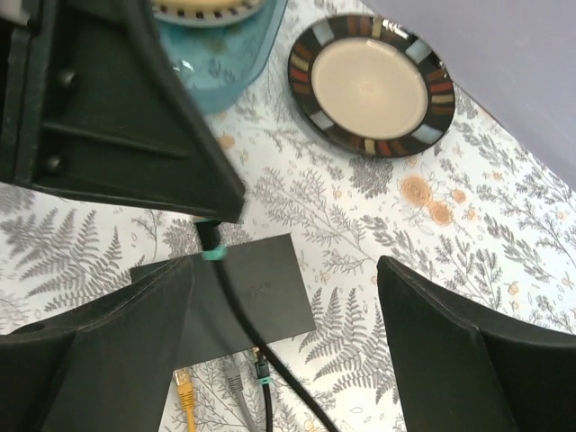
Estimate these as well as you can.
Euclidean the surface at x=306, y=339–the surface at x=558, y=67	43.0 centimeters
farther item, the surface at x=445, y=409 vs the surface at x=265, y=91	the surface at x=265, y=91
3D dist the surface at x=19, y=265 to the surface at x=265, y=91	32.9 centimeters
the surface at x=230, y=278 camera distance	34.2 centimeters
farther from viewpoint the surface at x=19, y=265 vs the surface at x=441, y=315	the surface at x=19, y=265
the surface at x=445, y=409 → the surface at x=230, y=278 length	27.3 centimeters
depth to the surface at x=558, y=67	41.4 centimeters
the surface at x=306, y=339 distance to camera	35.9 centimeters
